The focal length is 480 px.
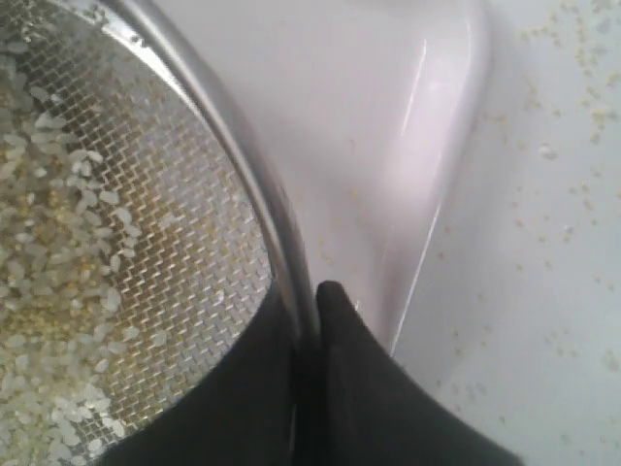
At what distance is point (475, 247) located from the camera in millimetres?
158

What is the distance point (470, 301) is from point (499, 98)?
6.7cm

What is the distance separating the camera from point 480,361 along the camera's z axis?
6.60 inches

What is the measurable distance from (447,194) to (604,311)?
69 mm

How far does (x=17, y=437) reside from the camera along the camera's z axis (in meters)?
0.14

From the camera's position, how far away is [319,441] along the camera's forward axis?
0.08 m

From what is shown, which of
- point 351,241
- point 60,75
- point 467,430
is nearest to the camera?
point 467,430

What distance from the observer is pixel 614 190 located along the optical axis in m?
0.15

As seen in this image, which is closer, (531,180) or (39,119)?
(39,119)

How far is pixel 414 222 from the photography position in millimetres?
151

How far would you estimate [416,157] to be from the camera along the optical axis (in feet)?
0.48

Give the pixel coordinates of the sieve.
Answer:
(223, 154)

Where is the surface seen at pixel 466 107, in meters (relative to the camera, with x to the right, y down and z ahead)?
(0.048, -0.032, 0.148)

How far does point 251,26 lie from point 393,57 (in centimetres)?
4.2

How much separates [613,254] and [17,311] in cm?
18.5

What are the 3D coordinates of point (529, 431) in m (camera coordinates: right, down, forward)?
(0.080, 0.079, 0.175)

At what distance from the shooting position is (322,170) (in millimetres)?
147

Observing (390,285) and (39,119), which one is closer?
(39,119)
